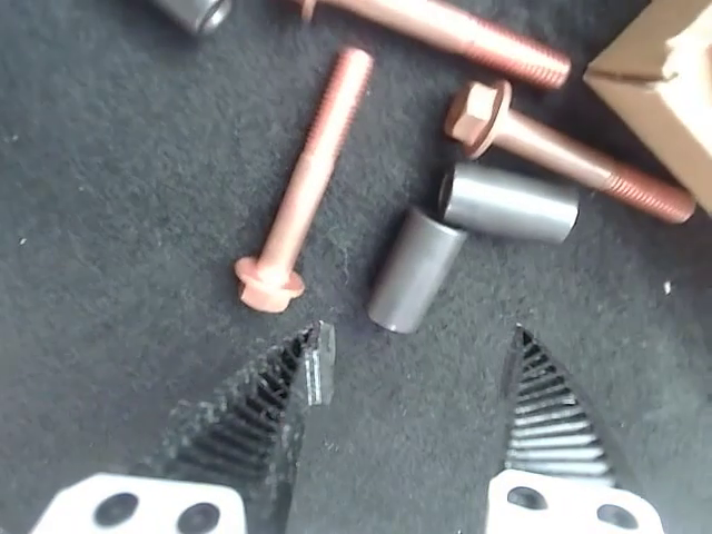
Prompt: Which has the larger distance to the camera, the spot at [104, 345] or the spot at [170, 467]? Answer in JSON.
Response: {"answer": "spot at [104, 345]"}

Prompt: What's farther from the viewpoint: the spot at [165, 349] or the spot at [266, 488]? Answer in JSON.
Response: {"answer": "spot at [165, 349]"}

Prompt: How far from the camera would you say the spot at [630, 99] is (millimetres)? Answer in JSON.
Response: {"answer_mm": 122}

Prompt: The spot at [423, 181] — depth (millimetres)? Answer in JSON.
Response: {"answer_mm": 152}

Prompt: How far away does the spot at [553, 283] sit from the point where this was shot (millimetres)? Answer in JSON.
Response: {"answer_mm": 167}

